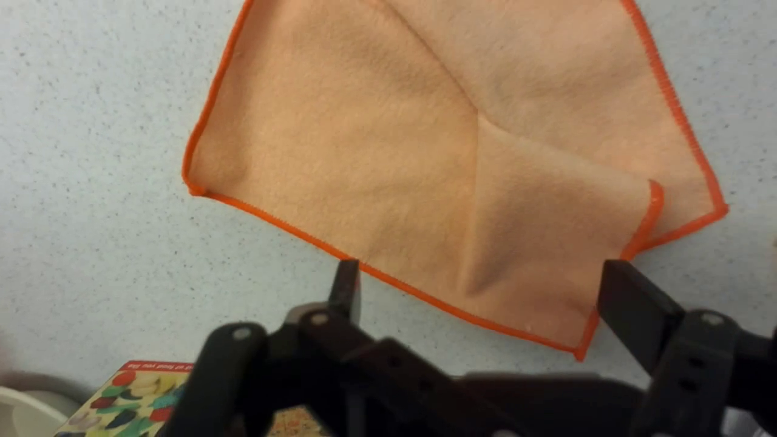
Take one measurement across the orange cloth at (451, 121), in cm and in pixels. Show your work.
Physical span ~ 28.5 cm
Opposite edges: (231, 35), (708, 222)
Span in pixels = sqrt((708 - 231)**2 + (222 - 35)**2) = 512 px
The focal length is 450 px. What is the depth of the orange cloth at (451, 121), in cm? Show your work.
Depth = focal length * physical span / span in pixels = 450 * 28.5 / 512 = 25.0 cm
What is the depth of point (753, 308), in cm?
26.7
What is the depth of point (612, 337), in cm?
28.7
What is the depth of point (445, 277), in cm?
28.3
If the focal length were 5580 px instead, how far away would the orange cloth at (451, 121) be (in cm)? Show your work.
Depth = focal length * physical span / span in pixels = 5580 * 28.5 / 512 = 310.6 cm
